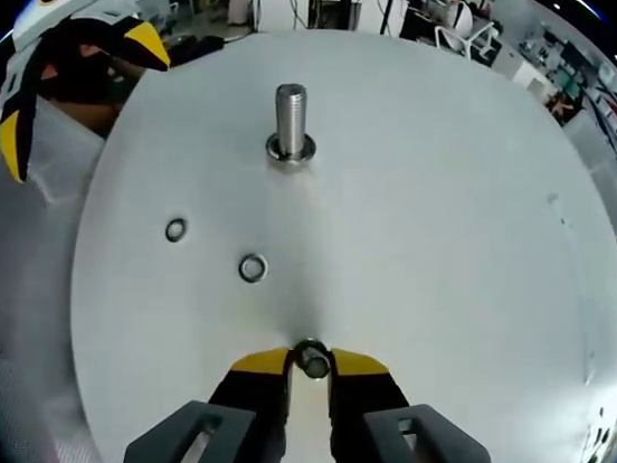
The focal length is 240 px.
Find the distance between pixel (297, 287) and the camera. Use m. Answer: 0.141 meters
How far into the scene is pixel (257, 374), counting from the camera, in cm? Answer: 7.4 centimeters
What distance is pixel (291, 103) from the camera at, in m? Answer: 0.125 meters
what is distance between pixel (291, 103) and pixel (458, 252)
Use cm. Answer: 15.8 centimeters
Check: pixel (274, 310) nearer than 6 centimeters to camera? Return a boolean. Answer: false
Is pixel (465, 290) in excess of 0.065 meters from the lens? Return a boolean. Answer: true
